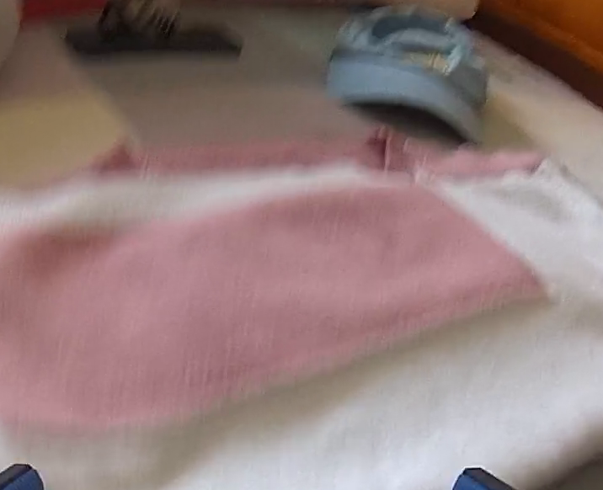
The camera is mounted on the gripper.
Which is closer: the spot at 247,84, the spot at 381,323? the spot at 381,323
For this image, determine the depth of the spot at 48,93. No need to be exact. about 32 cm
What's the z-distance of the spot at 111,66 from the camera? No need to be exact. about 37 cm
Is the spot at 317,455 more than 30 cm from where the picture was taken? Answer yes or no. no
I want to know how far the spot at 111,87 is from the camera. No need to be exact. about 35 cm
